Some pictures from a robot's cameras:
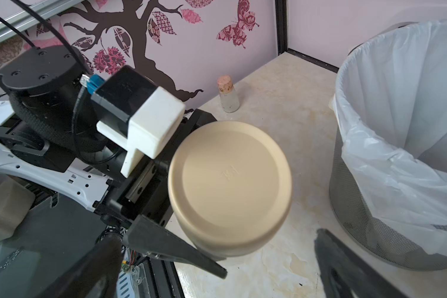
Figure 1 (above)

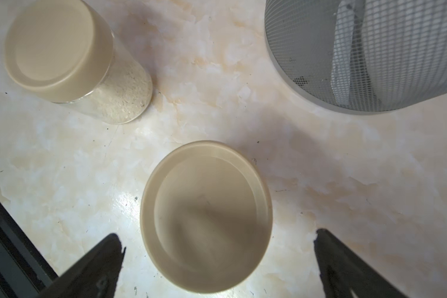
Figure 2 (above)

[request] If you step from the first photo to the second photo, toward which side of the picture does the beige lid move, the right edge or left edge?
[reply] left edge
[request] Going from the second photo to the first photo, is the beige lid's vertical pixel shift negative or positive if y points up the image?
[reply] negative
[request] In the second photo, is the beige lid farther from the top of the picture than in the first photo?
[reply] no
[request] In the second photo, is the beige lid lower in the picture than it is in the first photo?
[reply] no
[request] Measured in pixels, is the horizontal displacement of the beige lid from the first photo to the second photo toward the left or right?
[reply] left
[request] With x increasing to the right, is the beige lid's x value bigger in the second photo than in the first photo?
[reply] no
